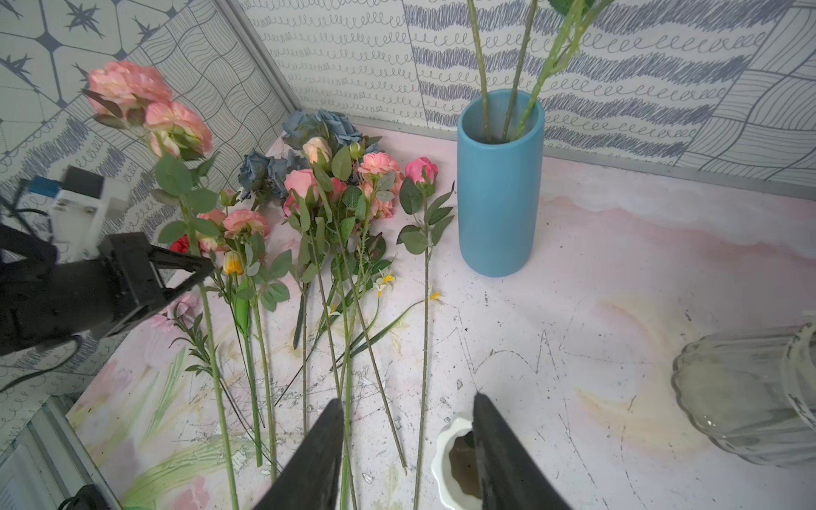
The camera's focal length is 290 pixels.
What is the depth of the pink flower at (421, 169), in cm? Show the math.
Real size ≈ 5.4 cm
Edges: (405, 169), (438, 170)
Apparent size = √((438 - 405)² + (170 - 169)²) = 33 px
Distance = focal length × real size / apparent size = 290 × 5.4 / 33 = 47.5 cm
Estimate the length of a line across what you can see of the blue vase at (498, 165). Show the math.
Real size ≈ 21.2 cm
Edges: (493, 276), (502, 89)
Apparent size = √((502 - 493)² + (276 - 89)²) = 187 px
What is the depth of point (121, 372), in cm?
49.4
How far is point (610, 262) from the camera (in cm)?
37.4
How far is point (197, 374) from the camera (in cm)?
45.1
